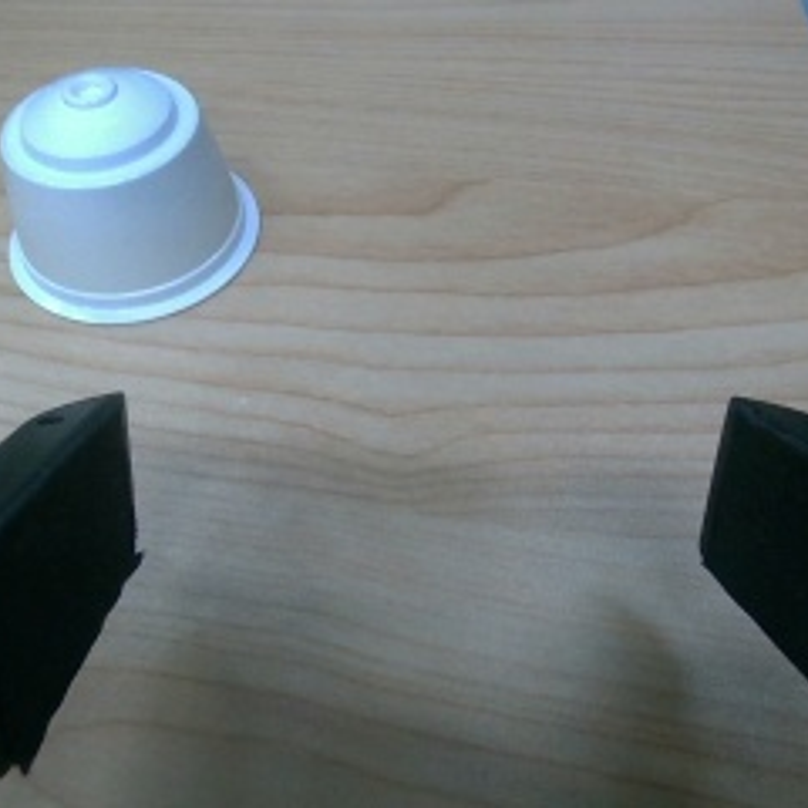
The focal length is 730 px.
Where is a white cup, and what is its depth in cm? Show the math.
Pixel: (129, 203)
Endpoints: (119, 69), (141, 318)
Size in the image = sqrt((141 - 119)**2 + (318 - 69)**2) = 250 px
Actual size ~ 4.6 cm
Distance = focal length * actual size / size in the image = 730 * 4.6 / 250 = 13.4 cm
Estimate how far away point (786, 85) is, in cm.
18.6
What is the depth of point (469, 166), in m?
0.17
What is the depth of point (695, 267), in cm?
15.1
